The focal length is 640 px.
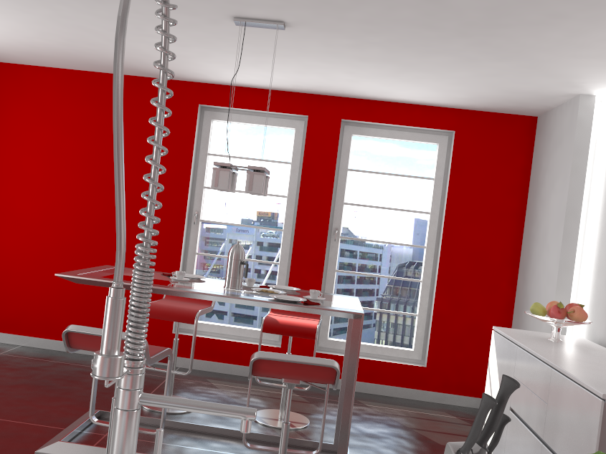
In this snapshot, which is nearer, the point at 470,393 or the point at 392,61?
the point at 392,61

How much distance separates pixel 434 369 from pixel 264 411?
1732 mm

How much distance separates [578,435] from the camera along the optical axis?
2.85 meters

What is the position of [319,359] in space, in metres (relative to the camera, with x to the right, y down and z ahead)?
(0.07, 0.58, 2.78)

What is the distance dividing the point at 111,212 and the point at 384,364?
284 centimetres

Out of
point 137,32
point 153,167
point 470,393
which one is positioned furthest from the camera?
point 470,393

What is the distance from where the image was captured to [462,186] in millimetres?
5647

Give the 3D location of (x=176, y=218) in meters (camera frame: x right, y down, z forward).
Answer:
(-1.15, -0.08, 5.76)

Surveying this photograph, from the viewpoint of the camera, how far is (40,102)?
19.1ft

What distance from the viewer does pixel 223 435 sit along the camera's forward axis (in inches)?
162

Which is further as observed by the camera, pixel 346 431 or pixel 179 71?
pixel 179 71

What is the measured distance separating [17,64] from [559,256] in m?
4.97

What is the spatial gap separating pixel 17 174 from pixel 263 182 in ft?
10.7

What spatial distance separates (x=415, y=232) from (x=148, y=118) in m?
2.65

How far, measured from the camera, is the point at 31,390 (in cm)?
453

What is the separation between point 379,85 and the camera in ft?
16.7

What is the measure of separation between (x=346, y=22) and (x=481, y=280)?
2.90 m

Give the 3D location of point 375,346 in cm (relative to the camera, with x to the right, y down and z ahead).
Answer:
(66, 108, 579)

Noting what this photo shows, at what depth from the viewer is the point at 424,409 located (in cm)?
538

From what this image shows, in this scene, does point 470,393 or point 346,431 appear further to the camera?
point 470,393

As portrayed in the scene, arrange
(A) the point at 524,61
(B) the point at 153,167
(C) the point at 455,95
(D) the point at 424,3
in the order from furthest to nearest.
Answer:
(C) the point at 455,95
(A) the point at 524,61
(D) the point at 424,3
(B) the point at 153,167

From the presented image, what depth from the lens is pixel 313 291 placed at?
368 cm

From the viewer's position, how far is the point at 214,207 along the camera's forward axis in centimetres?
587
